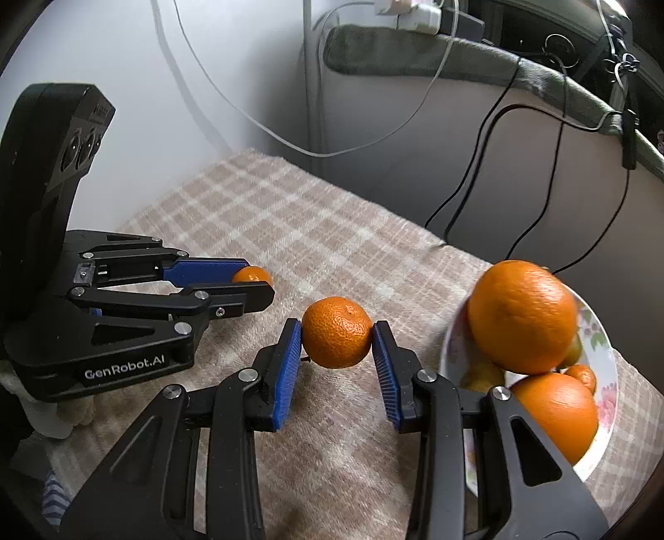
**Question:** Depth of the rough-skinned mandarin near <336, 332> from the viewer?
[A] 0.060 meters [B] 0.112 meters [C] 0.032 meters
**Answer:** [B] 0.112 meters

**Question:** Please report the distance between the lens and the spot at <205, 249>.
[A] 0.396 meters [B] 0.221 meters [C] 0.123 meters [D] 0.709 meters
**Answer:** [B] 0.221 meters

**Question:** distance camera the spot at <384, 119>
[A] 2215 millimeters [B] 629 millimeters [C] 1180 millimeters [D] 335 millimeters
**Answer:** [D] 335 millimeters

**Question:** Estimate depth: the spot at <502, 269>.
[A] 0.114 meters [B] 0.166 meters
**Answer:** [A] 0.114 meters

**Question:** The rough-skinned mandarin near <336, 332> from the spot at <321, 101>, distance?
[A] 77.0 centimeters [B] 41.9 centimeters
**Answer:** [B] 41.9 centimeters

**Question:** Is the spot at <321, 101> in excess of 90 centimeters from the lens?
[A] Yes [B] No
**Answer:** [B] No

